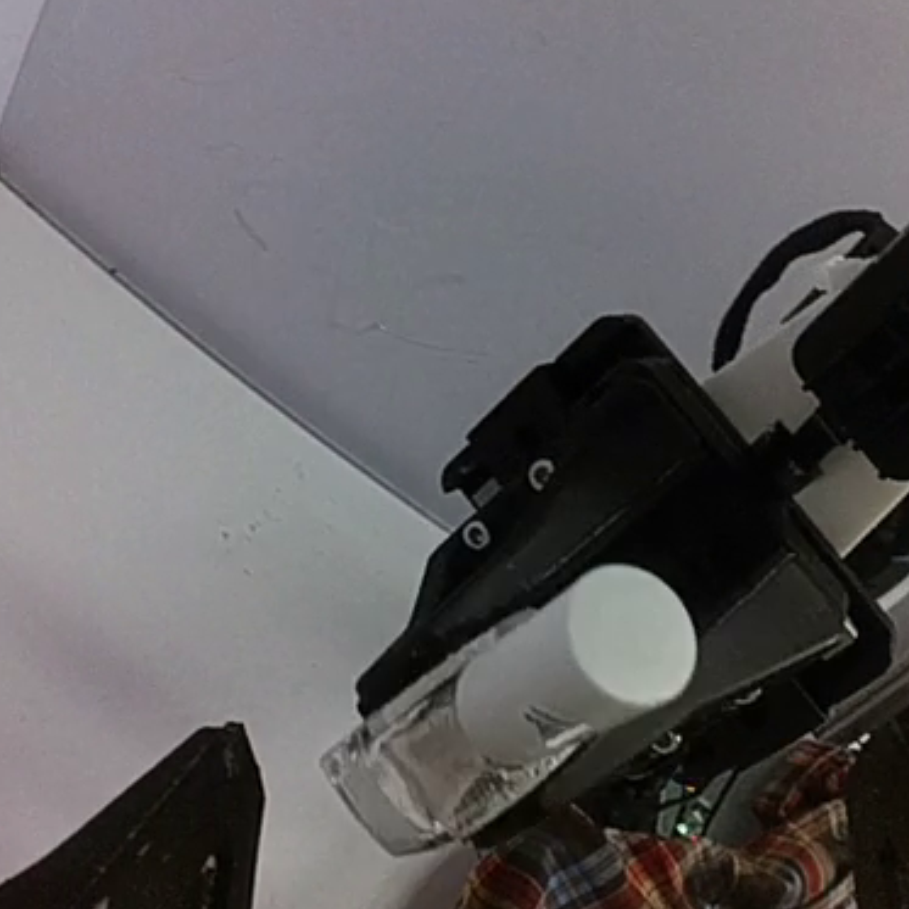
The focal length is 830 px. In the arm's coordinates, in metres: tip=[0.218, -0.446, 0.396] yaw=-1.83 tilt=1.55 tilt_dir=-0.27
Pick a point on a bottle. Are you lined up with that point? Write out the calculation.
Bottle: at (435, 763)
Where the gripper would land if it went straight down: (554, 782)
Gap right in the image ≈ -0.014 m
Gap up in the image ≈ 0.002 m
Image right, in the arm's axes = (cos(yaw), sin(yaw)) = (cos(-1.83), sin(-1.83)) = (-0.256, -0.967)
Image up, in the arm's axes = (-sin(yaw), cos(yaw)) = (0.967, -0.256)
Move = gap right × image right + gap up × image up = -0.014 × (-0.256, -0.967) + 0.002 × (0.967, -0.256) = (0.006, 0.013) m
Goal = tip + move = (0.218, -0.446) + (0.006, 0.013) = (0.224, -0.433) m
Distance to move = √(0.006² + 0.013²) = 0.014 m
Lined up (within 0.02 m)? 0.014 < 0.02, so yes
